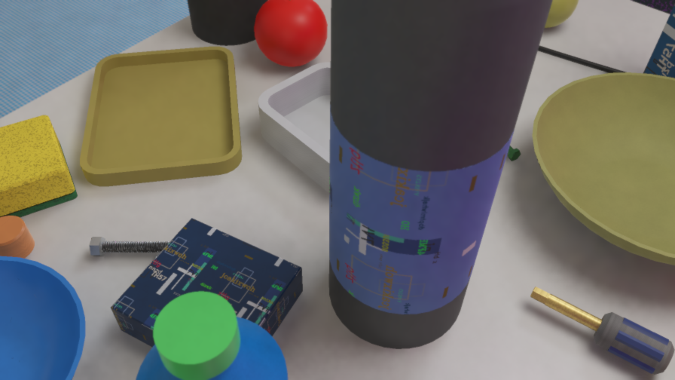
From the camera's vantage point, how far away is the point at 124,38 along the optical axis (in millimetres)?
1673

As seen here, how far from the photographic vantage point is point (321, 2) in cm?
65.0

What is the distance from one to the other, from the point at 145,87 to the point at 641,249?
0.410 metres

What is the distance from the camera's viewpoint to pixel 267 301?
37.0 cm

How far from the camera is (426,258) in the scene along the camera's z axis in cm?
31.3

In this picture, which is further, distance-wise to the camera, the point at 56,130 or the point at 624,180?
the point at 56,130

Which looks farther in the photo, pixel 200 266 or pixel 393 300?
pixel 200 266

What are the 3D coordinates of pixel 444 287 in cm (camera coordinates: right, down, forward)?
(5.8, 5.3, 33.9)

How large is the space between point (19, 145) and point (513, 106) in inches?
14.19

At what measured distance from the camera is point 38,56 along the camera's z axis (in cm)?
161.4

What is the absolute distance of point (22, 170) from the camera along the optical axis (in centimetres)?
43.6

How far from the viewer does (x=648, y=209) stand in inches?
17.92

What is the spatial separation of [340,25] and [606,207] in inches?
11.79

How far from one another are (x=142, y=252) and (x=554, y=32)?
0.447 m

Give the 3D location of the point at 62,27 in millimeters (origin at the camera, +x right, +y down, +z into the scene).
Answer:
(-755, -445, 1705)

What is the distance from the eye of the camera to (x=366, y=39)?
23.3cm

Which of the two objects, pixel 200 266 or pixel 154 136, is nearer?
pixel 200 266
